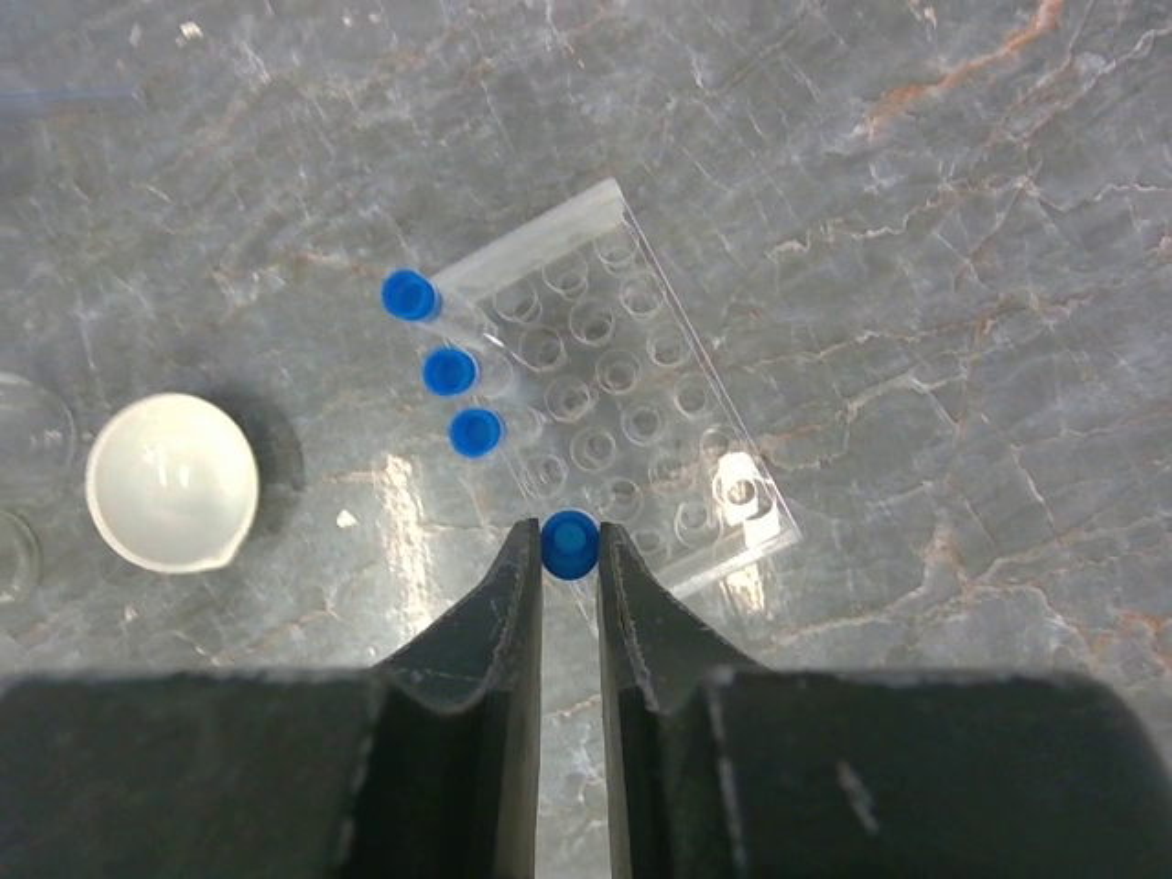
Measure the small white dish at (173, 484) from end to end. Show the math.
Physical size: about 6.5 cm
Edge pixels: (172, 394), (172, 572)
Size in pixels = 572 - 394 = 178 px
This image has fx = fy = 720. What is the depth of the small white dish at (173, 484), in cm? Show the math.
Depth = focal length * physical size / size in pixels = 720 * 6.5 / 178 = 26.3 cm
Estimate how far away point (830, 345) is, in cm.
26.1
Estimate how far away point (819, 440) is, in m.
0.261
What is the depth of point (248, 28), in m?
0.278
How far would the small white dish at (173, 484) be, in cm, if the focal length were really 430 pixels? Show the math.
Depth = focal length * physical size / size in pixels = 430 * 6.5 / 178 = 15.7 cm
